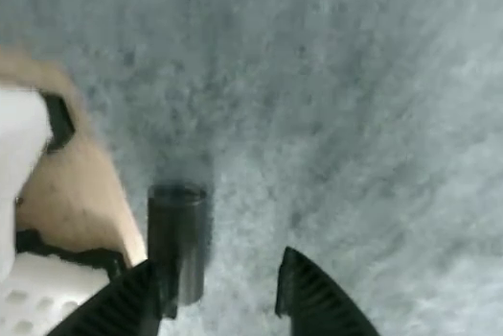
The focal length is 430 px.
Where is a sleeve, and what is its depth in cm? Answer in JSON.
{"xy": [178, 238], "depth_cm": 12.7}
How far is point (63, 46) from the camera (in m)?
0.127
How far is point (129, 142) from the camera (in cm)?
13.2
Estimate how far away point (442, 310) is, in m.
0.141
